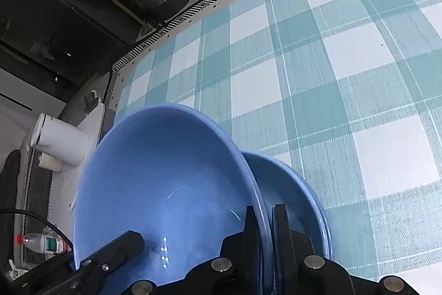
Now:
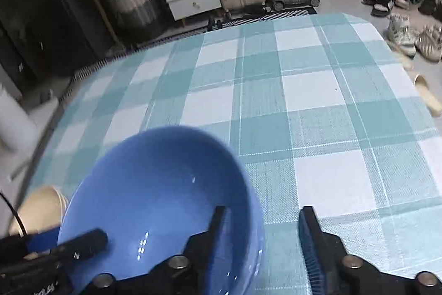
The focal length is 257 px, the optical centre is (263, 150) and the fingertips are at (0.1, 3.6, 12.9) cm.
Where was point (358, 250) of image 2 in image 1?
[423, 225]
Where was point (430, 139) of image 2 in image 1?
out of view
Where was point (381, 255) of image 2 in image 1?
out of view
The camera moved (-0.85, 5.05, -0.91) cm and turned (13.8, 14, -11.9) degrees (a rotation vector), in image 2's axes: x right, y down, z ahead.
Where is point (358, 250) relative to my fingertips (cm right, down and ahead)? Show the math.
Match in image 1: (423, 225)
Lens distortion: too large to triangulate
Depth by eye: about 20.8 cm
Right of the camera: about 8.6 cm
Down from the camera: about 8.9 cm
Offset = (right, down, depth) - fingertips = (8.6, 8.9, 20.8) - (0.1, 3.6, 12.9) = (8.5, 5.3, 7.9) cm
Would the fingertips close on that exact spot? no
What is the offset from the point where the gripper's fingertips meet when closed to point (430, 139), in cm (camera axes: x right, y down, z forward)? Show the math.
Match in image 1: out of view, so can't triangulate
Depth by eye: about 25.7 cm
Right of the camera: about 19.7 cm
Down from the camera: about -1.3 cm
Offset = (right, down, depth) - fingertips = (19.7, -1.3, 25.7) - (0.1, 3.6, 12.9) = (19.6, -4.9, 12.8) cm
Would the fingertips close on that exact spot? no
